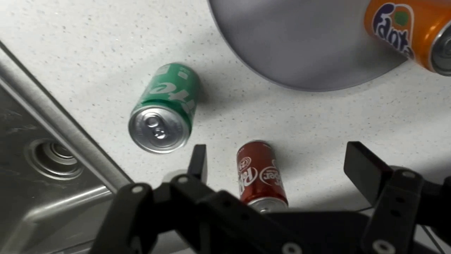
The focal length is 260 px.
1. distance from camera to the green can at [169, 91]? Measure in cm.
23.7 cm
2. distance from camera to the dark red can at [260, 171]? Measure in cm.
31.6 cm
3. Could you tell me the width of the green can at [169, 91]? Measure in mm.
52 mm
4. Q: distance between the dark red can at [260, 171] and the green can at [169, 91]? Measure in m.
0.151 m
